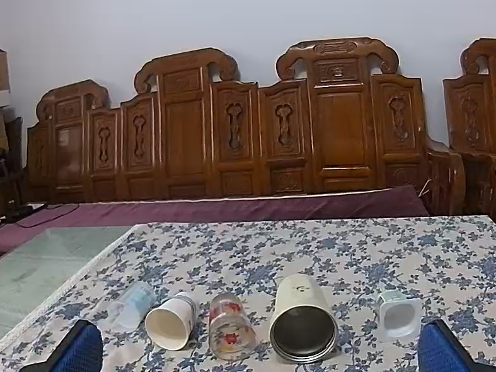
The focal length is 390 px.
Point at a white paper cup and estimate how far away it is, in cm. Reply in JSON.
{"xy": [169, 322], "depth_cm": 54.9}
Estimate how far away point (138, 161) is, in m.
1.826
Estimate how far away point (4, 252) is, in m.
1.404
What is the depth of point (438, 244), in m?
0.789
